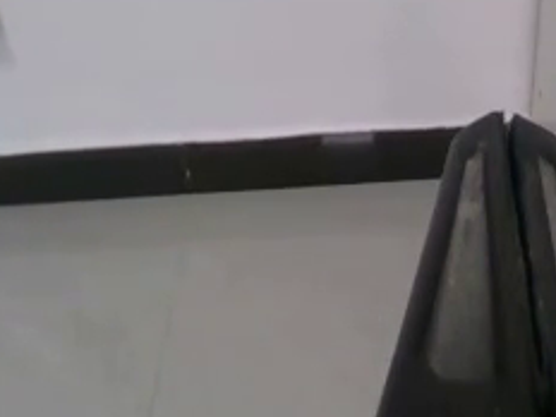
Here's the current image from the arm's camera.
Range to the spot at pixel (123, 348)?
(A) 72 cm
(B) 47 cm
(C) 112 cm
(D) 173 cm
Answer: (A) 72 cm
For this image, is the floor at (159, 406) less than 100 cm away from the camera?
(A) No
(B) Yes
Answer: (B) Yes
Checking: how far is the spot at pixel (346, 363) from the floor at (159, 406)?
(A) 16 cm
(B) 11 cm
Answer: (A) 16 cm
